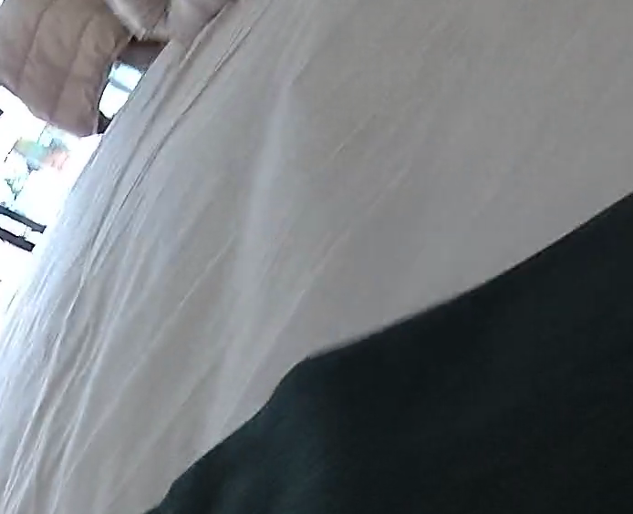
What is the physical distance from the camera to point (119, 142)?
102.3cm

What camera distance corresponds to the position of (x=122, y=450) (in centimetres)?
31.0

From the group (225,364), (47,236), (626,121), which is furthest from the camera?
(47,236)

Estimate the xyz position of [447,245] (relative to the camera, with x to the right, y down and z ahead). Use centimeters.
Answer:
(4.8, -0.6, 20.6)

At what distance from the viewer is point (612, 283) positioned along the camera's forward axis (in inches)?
5.49

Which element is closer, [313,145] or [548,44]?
[548,44]

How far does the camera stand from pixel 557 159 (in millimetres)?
189

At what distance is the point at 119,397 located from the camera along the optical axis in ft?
1.158

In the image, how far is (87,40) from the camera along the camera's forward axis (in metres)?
1.730

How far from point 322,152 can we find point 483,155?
0.127 m

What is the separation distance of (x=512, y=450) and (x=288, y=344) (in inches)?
5.25

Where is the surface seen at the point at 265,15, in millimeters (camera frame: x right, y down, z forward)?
(-48, -304, 652)

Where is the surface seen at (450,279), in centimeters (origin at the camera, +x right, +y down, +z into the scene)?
(4.7, 0.6, 19.5)

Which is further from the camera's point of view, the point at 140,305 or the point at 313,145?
the point at 140,305

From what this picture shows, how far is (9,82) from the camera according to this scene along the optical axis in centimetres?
170.0

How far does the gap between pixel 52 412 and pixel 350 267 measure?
0.357 m

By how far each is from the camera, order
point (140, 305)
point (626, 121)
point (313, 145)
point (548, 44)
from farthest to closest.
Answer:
point (140, 305)
point (313, 145)
point (548, 44)
point (626, 121)

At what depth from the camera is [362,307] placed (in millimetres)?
220

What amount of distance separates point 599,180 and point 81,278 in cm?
60.5

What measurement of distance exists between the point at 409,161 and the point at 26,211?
7.756ft

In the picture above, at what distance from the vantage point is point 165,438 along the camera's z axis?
281 millimetres

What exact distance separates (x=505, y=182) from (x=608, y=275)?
6.8cm

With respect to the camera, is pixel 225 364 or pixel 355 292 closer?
pixel 355 292
